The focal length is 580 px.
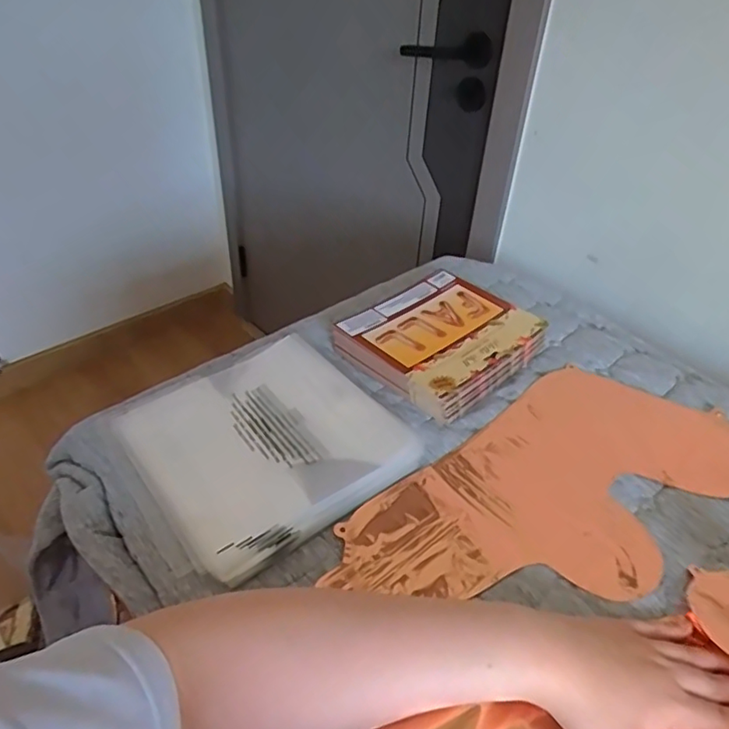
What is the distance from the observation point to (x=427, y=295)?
0.72 meters

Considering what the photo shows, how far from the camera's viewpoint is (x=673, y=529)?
50.5cm

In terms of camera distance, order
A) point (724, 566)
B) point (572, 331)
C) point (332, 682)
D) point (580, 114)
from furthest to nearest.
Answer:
point (580, 114) > point (572, 331) > point (724, 566) > point (332, 682)

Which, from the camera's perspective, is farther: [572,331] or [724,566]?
[572,331]

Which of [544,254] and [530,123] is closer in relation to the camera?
[530,123]

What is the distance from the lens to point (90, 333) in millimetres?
1536

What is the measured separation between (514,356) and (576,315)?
0.18m

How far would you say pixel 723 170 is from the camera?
78.4cm

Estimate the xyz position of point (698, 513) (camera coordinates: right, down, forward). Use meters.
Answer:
(0.301, 0.135, 0.519)

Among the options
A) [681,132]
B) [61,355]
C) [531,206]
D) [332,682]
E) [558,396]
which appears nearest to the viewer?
[332,682]

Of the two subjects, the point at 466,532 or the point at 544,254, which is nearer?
the point at 466,532

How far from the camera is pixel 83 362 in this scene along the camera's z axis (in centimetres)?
152.1

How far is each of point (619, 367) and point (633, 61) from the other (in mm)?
461

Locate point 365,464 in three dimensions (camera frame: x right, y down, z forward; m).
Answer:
(0.001, 0.091, 0.521)

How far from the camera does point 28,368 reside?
1476 mm

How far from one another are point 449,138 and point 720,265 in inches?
19.85

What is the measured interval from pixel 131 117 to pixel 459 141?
54.7 centimetres

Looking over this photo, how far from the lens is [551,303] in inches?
30.95

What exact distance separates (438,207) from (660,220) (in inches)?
16.95

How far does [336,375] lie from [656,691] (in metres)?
0.36

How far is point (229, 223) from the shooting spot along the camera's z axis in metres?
1.78

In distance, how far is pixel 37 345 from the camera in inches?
59.77

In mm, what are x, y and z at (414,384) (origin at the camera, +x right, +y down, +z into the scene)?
(52, 21, 598)
